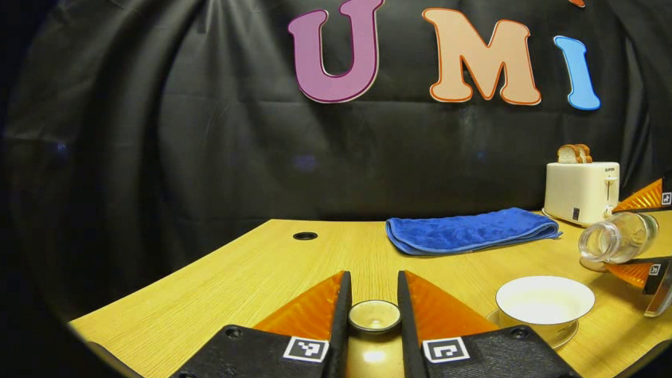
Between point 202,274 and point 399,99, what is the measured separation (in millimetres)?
581

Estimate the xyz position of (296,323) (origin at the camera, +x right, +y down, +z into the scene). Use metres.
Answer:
(-0.017, 0.060, 0.087)

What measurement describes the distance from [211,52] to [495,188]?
2.936 feet

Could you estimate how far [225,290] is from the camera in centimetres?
28.7

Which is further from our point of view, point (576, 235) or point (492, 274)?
point (576, 235)

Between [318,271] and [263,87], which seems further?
[263,87]

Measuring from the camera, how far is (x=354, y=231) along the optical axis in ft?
1.930

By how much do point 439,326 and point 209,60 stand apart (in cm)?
78.1

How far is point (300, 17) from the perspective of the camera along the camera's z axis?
0.566 m

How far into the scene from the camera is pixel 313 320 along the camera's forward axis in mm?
90

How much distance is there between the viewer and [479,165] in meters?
0.567

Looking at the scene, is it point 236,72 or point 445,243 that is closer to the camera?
point 445,243

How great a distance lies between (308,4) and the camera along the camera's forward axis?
1.831ft

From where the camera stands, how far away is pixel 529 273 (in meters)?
0.268

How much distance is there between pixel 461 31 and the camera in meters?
0.483

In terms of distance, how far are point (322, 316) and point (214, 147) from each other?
0.651 metres

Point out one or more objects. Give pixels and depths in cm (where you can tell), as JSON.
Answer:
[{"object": "white teacup", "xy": [545, 299]}, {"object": "white toaster", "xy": [580, 190], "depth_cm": 35.6}, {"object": "bottle", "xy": [615, 240]}, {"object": "small beige teacup lid", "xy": [374, 317]}, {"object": "folded blue towel", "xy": [470, 230], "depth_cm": 42.1}, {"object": "wooden table", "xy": [249, 278], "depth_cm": 33.3}]

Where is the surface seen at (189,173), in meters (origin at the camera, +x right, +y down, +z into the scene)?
(-0.397, -0.037, 0.604)
